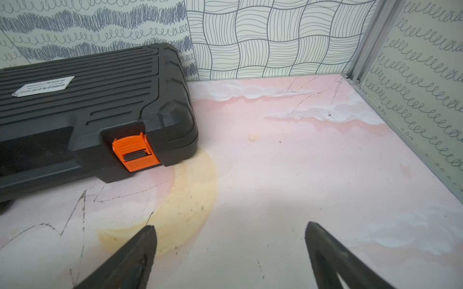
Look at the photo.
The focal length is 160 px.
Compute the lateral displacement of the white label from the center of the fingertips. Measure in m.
Left: 0.267 metres.

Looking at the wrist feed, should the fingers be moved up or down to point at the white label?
Up.

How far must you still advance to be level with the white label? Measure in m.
0.191 metres.

